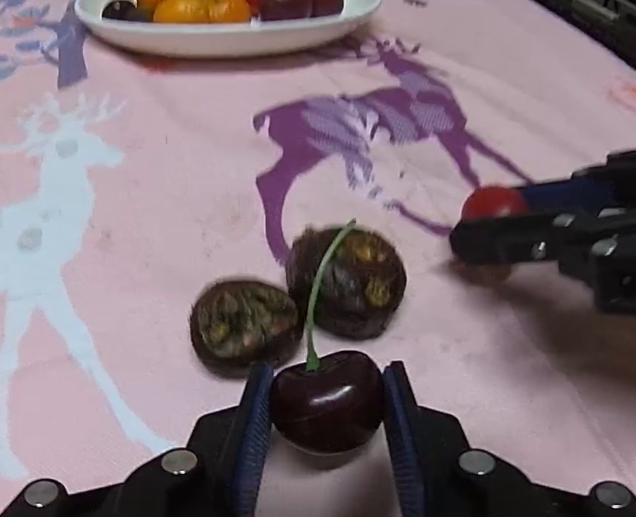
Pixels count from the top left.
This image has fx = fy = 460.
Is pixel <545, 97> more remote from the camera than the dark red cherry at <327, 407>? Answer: Yes
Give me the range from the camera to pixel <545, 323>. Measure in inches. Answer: 6.8 in
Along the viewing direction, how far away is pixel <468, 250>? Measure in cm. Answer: 16.6 cm
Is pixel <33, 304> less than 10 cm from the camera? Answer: No
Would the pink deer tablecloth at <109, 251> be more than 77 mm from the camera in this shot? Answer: Yes
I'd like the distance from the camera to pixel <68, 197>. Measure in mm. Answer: 192 mm
